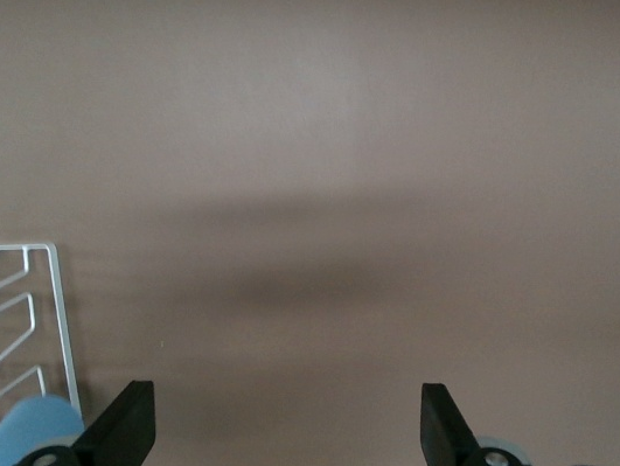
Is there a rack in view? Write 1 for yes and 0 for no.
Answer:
1
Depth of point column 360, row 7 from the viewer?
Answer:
17.9 inches
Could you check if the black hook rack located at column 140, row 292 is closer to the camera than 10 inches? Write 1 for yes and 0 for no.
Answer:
No black hook rack visible
